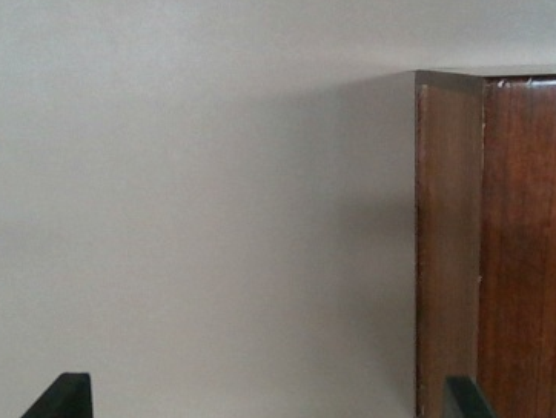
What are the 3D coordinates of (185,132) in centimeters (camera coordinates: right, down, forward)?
(-8.4, -7.0, 54.3)

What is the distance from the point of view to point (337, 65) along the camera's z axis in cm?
52.1

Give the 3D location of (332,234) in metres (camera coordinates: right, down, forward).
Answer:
(0.051, 0.023, 0.558)

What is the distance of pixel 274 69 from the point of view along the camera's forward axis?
52.5cm

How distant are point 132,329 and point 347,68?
0.323m

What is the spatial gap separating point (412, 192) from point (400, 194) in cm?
1.1

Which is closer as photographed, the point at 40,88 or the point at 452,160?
the point at 452,160

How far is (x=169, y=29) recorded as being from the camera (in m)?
0.522

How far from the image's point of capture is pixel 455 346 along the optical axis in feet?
1.323

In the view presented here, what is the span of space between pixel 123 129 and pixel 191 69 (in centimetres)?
8.3

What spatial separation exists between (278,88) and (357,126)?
0.257 feet

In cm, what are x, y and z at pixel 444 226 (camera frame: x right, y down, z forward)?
(12.0, 1.2, 42.5)

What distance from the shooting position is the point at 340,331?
0.580 m

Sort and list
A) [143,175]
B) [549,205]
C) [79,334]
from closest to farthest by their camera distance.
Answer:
[549,205]
[143,175]
[79,334]

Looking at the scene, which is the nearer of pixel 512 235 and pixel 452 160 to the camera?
pixel 512 235

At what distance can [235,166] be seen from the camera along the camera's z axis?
548 mm

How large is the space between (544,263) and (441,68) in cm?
24.1

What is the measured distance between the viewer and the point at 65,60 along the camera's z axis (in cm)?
53.4

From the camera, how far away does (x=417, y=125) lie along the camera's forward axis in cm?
52.5

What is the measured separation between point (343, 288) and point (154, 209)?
19.3 cm

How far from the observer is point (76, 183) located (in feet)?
1.839

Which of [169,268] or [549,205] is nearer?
[549,205]

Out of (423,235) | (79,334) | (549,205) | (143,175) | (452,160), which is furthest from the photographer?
(79,334)
